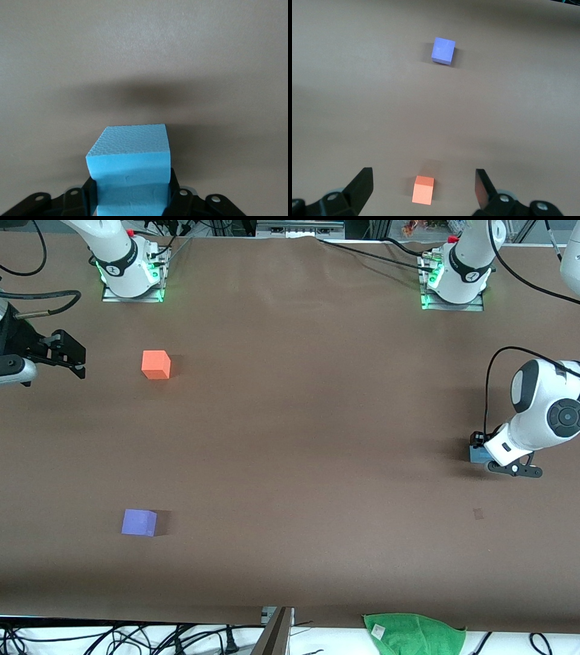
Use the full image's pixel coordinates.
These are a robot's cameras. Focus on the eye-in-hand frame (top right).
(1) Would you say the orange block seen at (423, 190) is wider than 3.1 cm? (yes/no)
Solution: Yes.
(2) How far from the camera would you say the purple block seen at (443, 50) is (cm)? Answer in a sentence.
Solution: Looking through the camera, the purple block seen at (443, 50) is about 51.1 cm away.
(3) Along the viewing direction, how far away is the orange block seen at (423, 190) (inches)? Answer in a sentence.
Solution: The orange block seen at (423, 190) appears at a camera distance of 21.7 in.
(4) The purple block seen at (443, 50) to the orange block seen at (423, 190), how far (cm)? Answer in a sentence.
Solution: Going straight from the purple block seen at (443, 50) to the orange block seen at (423, 190) covers 43.8 cm.
